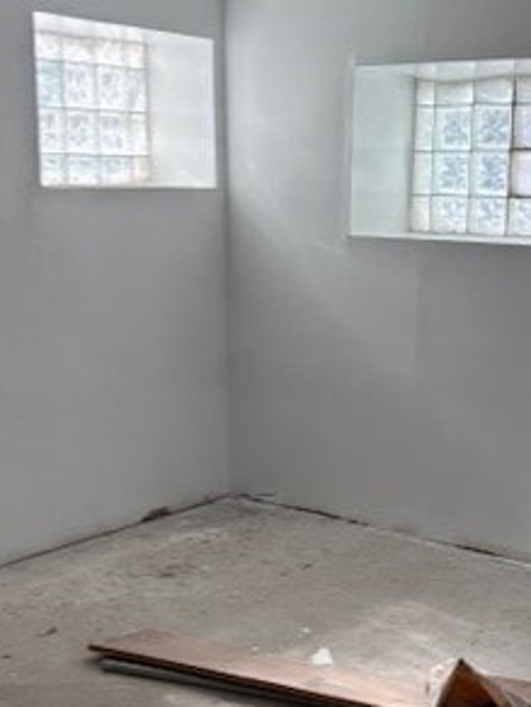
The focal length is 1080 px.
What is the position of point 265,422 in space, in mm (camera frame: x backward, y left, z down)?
(-5890, -4, 380)

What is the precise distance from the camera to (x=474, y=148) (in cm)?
530

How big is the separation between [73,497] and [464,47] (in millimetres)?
2793

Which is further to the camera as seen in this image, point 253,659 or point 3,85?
point 3,85

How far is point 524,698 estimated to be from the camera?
3.41 m

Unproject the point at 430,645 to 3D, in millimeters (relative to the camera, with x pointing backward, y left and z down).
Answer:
(-4002, -624, 1107)

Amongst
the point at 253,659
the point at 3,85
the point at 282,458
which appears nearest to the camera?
the point at 253,659

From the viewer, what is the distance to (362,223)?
5.42 m

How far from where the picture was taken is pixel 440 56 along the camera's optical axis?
4986 mm

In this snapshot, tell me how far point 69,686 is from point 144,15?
3.21 metres

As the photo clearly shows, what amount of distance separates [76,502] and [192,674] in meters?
1.73

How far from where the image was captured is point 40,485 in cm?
510

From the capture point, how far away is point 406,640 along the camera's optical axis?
4053mm

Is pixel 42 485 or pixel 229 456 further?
pixel 229 456

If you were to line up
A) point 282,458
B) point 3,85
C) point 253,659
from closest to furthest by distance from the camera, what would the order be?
point 253,659 → point 3,85 → point 282,458

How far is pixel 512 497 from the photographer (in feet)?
16.3

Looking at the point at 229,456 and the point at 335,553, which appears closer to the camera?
the point at 335,553

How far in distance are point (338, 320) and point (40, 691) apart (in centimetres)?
252

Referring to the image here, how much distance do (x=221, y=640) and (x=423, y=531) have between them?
1.57 m

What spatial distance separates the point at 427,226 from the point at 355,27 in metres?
1.03

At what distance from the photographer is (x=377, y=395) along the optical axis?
539 centimetres

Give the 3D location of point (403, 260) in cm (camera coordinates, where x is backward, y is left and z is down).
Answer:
(-521, -67, -45)

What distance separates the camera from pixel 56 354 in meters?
5.10
